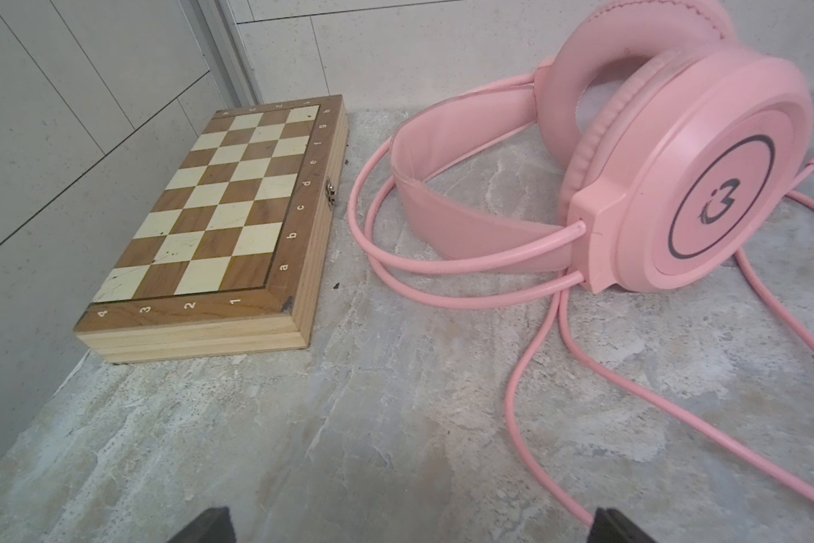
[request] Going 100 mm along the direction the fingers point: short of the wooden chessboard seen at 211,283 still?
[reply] yes
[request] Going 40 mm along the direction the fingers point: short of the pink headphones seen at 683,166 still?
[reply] yes
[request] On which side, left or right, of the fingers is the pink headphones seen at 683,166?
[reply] right
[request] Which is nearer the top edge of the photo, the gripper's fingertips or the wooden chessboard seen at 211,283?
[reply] the wooden chessboard seen at 211,283
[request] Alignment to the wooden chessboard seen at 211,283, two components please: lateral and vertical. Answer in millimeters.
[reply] left 108 mm, up 5 mm
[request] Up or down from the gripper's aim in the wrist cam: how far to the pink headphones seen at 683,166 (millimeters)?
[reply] up 69 mm
